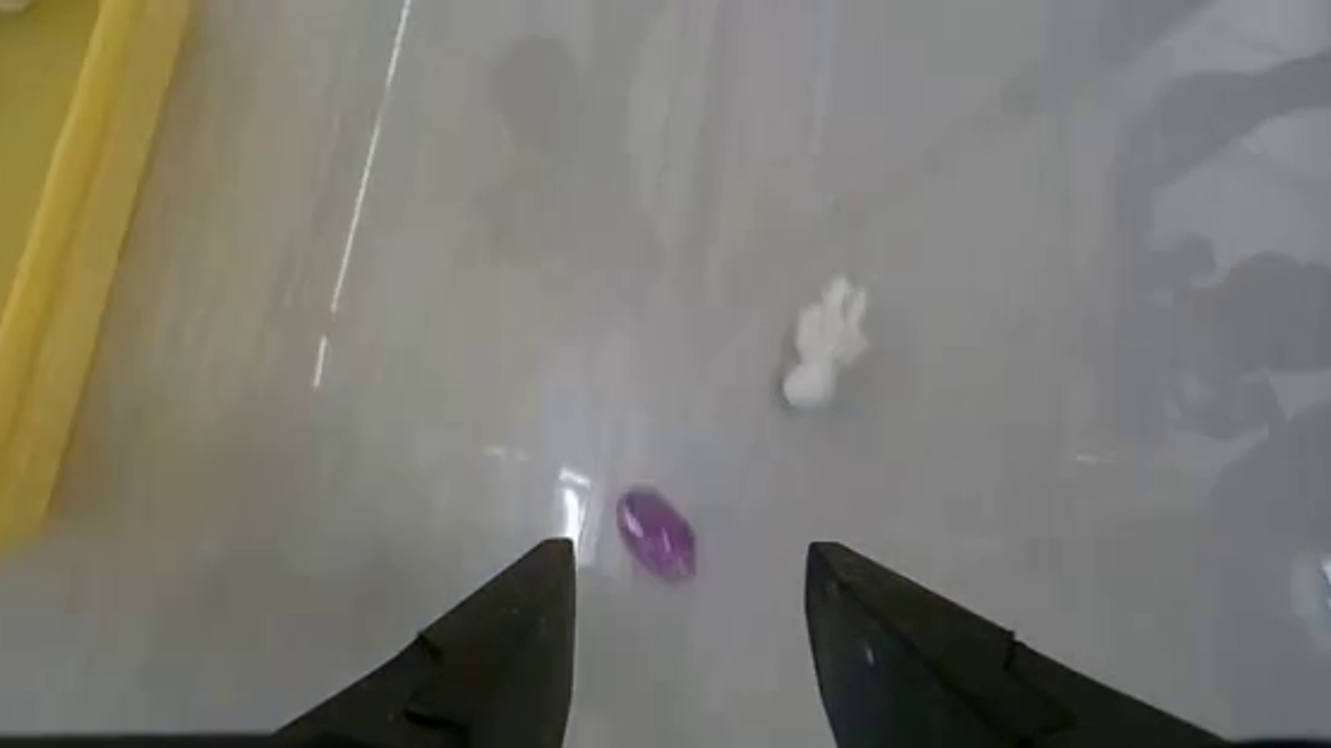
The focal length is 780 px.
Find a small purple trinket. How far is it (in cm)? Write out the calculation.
Pixel: (655, 531)
Edges: (620, 499), (695, 573)
Apparent size = √((695 - 620)² + (573 - 499)²) = 105 px
Real size ≈ 2.6 cm
Distance from the camera = focal length × real size / apparent size = 780 × 2.6 / 105 = 19.3 cm
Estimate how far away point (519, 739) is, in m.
0.071
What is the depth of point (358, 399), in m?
0.173
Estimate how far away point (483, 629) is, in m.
0.076
